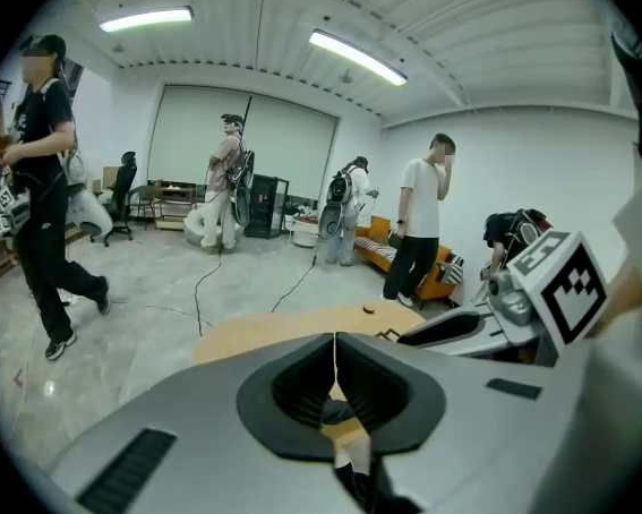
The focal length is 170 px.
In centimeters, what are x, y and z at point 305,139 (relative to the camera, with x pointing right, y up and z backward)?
(-32.7, 220.4, -284.0)

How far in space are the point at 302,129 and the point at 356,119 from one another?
1068mm

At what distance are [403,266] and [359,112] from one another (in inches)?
126.07

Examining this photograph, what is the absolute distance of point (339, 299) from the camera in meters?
1.567

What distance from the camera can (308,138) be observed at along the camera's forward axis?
2850 mm

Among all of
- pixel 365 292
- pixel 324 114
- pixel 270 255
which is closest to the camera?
pixel 365 292

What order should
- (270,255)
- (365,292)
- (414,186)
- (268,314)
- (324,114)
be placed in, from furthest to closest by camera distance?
1. (324,114)
2. (270,255)
3. (365,292)
4. (414,186)
5. (268,314)

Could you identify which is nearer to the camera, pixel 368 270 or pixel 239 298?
pixel 239 298

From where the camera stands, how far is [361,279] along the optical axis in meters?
2.081

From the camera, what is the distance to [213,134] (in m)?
2.249

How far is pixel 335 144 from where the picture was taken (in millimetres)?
2862

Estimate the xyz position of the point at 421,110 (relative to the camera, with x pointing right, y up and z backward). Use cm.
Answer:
(159.6, 240.4, -197.1)

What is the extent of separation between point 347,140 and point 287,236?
2.182m

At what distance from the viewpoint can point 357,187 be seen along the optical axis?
1.876m

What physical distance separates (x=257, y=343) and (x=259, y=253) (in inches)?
72.36

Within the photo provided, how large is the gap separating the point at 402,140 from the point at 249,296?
345.3 cm

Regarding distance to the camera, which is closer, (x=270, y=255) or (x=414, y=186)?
(x=414, y=186)

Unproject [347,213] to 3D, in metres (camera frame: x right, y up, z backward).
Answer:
(0.307, 0.522, -1.977)

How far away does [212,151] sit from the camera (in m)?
2.358

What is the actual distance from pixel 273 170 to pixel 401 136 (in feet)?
8.137

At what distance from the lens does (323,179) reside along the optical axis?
3275 millimetres

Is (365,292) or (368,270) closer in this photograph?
(365,292)

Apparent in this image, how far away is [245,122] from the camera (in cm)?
236.4
